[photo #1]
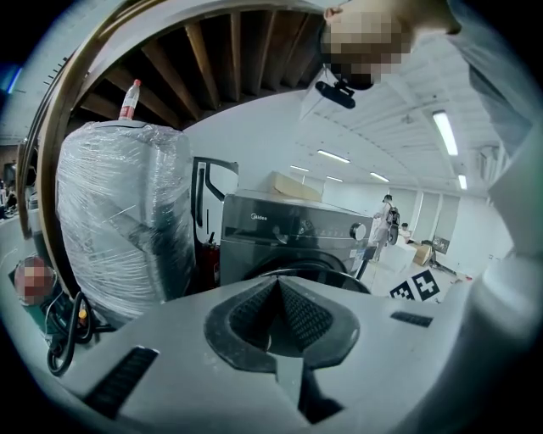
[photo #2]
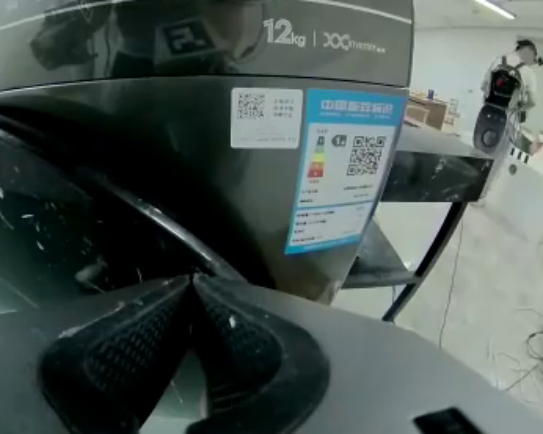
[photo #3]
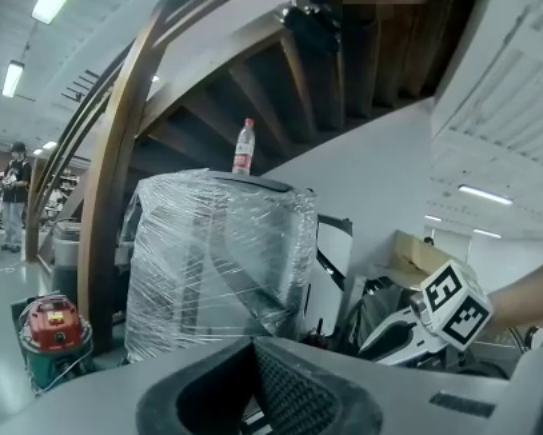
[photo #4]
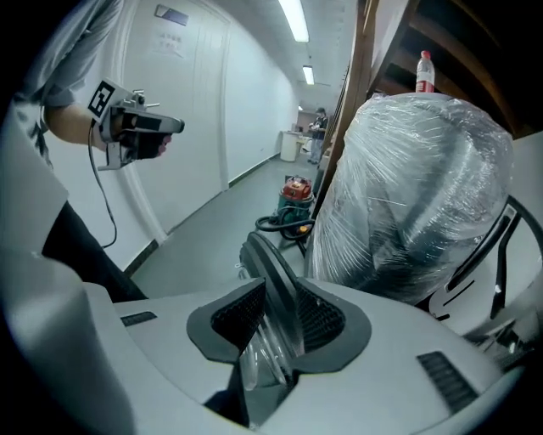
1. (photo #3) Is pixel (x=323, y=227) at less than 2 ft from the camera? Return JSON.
{"value": false}
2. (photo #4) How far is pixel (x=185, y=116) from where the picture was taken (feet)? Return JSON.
{"value_ft": 2.5}
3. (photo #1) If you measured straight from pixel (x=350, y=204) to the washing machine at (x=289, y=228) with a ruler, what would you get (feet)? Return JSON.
{"value_ft": 22.1}
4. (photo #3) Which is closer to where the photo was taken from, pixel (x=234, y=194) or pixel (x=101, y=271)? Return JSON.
{"value": "pixel (x=234, y=194)"}
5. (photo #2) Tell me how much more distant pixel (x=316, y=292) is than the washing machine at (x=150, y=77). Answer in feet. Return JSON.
{"value_ft": 0.4}
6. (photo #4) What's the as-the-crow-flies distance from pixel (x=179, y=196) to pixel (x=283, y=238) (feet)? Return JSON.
{"value_ft": 3.4}
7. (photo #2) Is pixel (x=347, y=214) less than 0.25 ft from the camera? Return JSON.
{"value": false}
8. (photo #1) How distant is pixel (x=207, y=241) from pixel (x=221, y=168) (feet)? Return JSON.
{"value_ft": 2.2}
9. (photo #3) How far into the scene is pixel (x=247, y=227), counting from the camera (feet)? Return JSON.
{"value_ft": 1.9}
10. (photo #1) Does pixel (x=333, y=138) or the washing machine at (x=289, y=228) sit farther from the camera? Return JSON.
{"value": "pixel (x=333, y=138)"}
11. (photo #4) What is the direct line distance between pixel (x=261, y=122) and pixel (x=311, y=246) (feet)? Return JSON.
{"value_ft": 7.6}
